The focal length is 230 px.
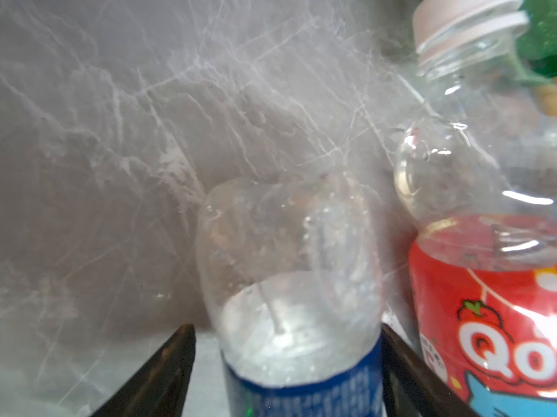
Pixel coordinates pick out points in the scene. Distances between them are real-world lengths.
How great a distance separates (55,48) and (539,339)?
191 mm

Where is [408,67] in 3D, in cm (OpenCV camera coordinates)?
(6.4, -6.4, 11.1)

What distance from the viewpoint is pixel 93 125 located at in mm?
94

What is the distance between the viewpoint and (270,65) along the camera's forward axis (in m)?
0.101

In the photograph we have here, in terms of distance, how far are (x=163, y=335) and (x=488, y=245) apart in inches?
5.41

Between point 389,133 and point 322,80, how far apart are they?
0.041 m

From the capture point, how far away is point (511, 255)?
0.076 meters

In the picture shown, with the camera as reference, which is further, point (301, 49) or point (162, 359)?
point (301, 49)

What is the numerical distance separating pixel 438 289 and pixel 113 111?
14.3 centimetres

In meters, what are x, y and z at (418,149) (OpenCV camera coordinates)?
(0.072, -0.028, 0.118)

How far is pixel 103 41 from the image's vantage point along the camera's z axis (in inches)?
3.56

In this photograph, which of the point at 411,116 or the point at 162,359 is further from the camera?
the point at 411,116

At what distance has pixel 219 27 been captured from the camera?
96mm

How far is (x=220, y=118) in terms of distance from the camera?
10.1 centimetres

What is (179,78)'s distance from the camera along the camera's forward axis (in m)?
0.096

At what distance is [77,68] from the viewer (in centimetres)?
9.0
